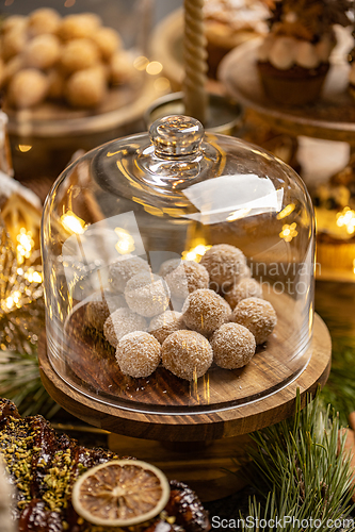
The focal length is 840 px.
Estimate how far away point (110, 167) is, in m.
0.59
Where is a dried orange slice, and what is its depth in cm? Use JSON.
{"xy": [120, 493], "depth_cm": 47.0}
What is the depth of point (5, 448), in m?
0.52
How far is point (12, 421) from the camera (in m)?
0.54
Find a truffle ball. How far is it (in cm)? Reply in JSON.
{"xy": [187, 354], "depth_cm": 54.9}
